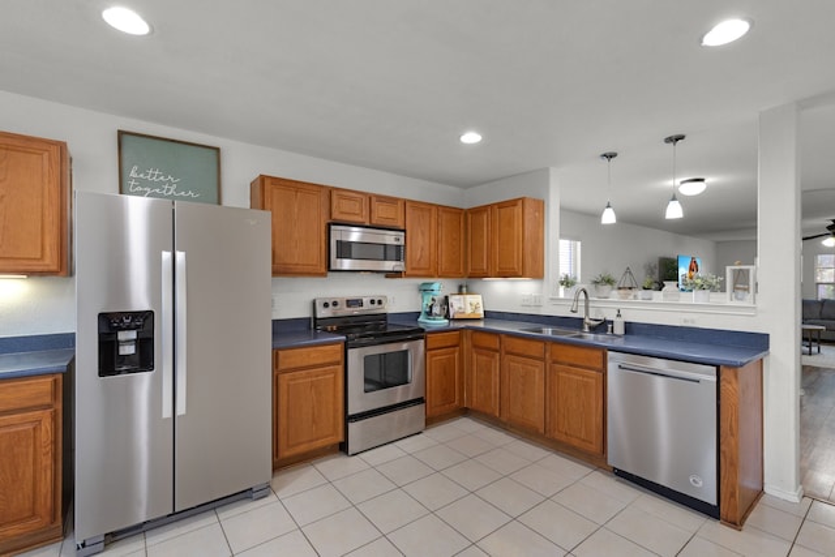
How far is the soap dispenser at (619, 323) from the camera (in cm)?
321.3
